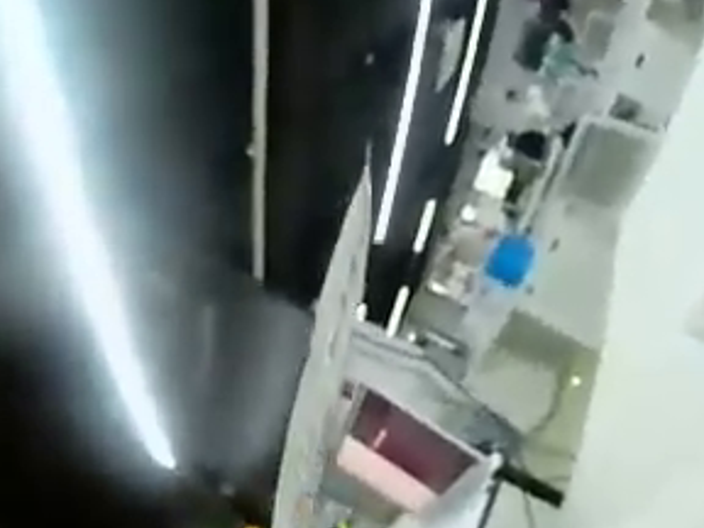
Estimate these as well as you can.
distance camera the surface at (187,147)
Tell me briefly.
2.86 meters from the camera.
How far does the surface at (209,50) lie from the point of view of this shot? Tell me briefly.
2.67 meters from the camera.
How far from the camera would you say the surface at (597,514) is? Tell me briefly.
About 0.55 meters from the camera.
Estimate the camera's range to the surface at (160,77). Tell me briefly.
2.46 meters.
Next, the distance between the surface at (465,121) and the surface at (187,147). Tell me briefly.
Somewhere around 2.90 meters.
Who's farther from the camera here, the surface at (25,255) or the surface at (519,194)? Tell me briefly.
I think the surface at (519,194).
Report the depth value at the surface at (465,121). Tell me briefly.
Roughly 4.79 meters from the viewpoint.
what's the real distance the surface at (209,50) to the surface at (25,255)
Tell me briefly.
Close to 1.49 meters.
